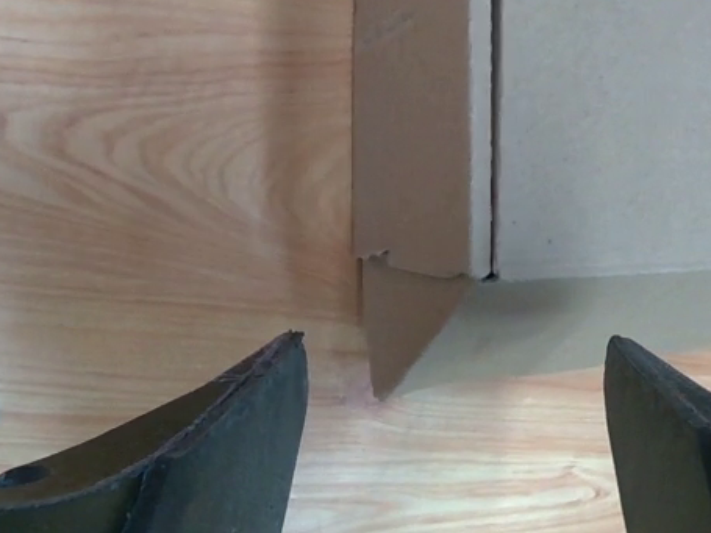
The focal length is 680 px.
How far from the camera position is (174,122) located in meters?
0.164

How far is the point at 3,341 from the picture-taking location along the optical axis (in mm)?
156

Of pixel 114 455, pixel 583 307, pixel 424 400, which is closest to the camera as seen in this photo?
pixel 114 455

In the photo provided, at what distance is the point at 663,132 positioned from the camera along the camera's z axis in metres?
0.149

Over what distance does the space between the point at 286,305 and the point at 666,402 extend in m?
0.103

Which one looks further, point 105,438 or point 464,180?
point 464,180

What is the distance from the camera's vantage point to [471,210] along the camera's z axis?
132 mm

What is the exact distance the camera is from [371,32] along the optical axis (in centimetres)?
16.6

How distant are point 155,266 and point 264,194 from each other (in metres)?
0.031

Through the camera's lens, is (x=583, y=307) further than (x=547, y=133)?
Yes

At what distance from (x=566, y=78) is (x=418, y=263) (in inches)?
1.99

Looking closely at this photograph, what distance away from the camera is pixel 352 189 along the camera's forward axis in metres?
0.181

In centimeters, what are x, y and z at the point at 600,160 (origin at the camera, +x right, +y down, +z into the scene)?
(5.4, -2.3, 14.2)

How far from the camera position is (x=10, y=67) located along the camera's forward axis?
15.1 cm

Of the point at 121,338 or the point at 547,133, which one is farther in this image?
the point at 121,338

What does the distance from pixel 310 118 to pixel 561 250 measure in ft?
0.244

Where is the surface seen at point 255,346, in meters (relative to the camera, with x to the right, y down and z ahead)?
(-0.024, 0.020, 0.176)

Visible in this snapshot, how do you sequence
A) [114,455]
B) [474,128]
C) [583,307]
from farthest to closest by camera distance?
[583,307] > [474,128] > [114,455]

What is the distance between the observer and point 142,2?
0.159m

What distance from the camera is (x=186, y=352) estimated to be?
0.170m

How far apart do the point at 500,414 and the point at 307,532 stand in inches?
2.64

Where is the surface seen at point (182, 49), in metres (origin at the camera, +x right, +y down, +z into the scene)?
(-0.039, -0.050, 0.163)

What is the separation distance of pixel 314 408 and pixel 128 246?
6.2 centimetres
